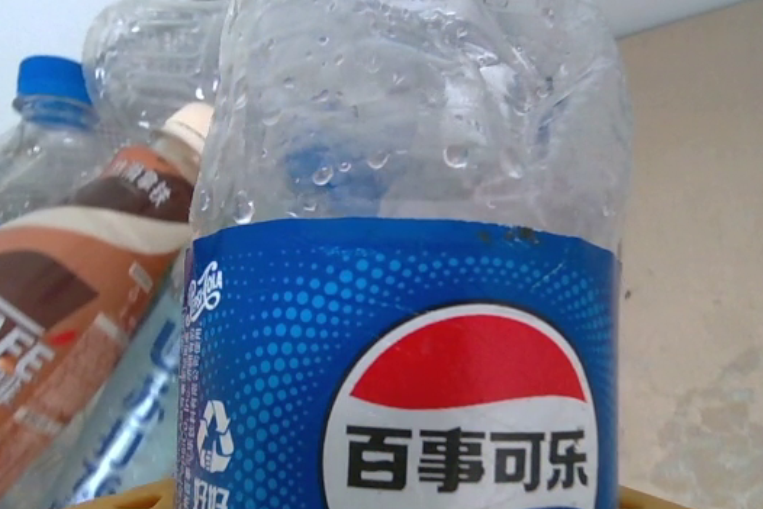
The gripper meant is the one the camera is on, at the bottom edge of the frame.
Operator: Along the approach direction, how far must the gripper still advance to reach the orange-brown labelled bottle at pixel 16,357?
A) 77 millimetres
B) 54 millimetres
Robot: B
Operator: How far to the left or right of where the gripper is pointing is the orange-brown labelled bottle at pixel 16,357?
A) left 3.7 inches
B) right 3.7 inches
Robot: A
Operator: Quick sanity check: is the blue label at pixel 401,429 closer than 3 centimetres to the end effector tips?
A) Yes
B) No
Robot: B
